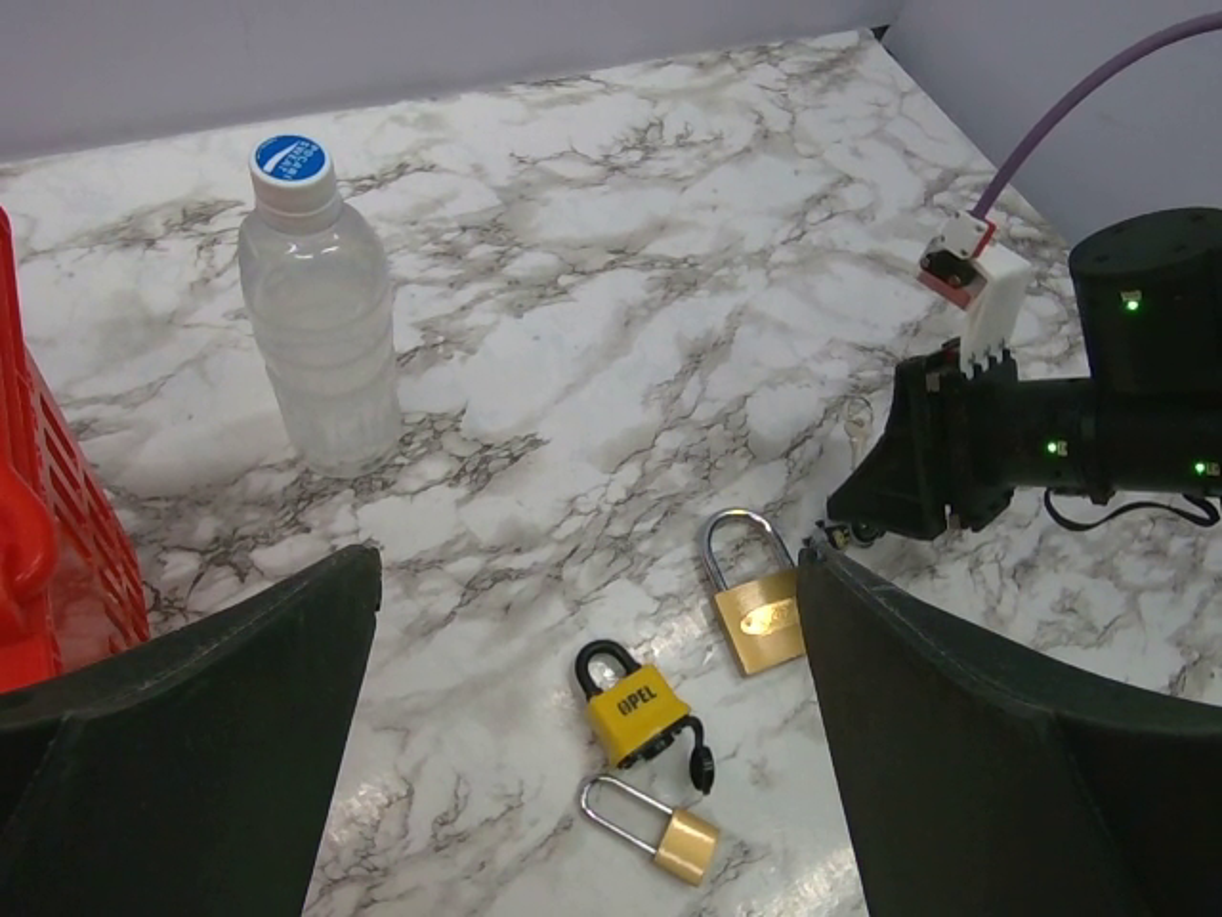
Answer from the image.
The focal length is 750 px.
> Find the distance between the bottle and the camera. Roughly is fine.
about 302 mm
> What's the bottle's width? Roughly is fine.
about 59 mm
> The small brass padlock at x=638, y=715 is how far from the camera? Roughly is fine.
about 387 mm
